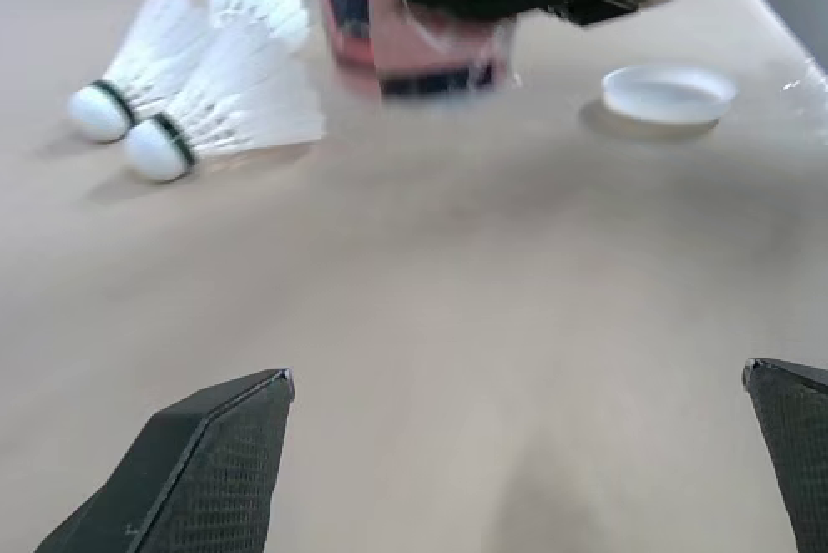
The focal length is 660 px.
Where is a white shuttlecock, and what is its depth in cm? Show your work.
Location: (167, 40)
Endpoints: (91, 138), (192, 5)
Span in pixels = sqrt((192 - 91)**2 + (138 - 5)**2) = 167 px
Real span ~ 8.4 cm
Depth = focal length * real span / span in pixels = 660 * 8.4 / 167 = 33.2 cm
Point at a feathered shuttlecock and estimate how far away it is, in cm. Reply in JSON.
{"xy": [234, 97], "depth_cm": 30.1}
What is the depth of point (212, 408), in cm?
7.8
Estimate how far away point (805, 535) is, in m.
0.085
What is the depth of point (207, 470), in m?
0.071
